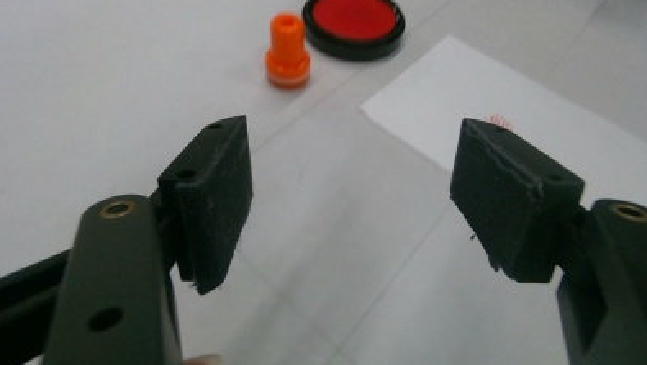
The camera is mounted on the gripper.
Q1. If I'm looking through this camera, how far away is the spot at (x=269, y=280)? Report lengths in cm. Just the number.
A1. 14.2

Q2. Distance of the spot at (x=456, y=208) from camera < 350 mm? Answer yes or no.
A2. Yes

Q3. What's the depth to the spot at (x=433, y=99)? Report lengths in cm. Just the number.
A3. 20.8

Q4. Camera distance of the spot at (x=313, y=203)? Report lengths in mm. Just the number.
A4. 163

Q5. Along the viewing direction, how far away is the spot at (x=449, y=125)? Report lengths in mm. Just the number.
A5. 197

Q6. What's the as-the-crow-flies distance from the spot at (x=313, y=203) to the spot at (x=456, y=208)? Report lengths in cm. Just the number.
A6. 6.8

